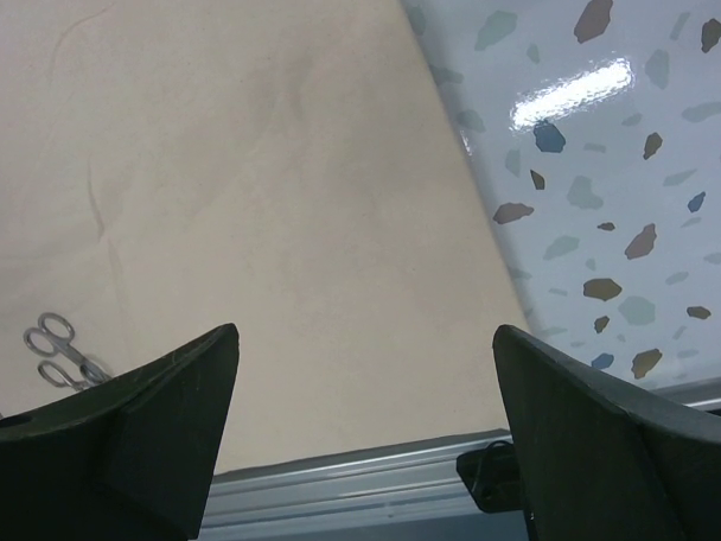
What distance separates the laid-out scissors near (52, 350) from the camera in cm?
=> 37.7cm.
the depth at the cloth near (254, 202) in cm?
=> 27.2cm.
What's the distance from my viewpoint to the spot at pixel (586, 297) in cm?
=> 27.3cm.
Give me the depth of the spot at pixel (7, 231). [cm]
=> 31.6cm.
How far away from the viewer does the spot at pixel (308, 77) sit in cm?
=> 23.0cm.
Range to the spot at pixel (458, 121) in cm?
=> 23.2cm.
